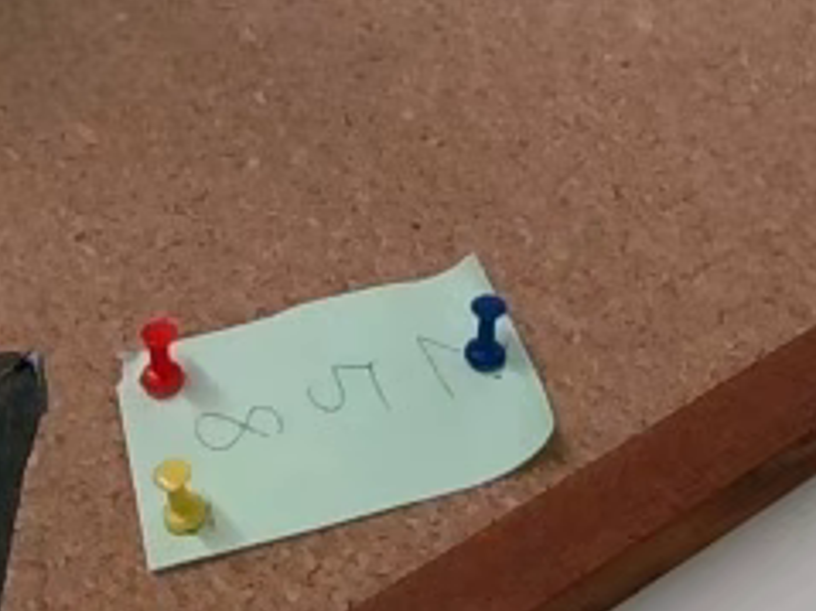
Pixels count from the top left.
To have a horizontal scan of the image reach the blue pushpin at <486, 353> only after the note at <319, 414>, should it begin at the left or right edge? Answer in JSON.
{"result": "left"}
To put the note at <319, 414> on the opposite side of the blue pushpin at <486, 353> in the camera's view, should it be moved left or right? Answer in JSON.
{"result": "right"}
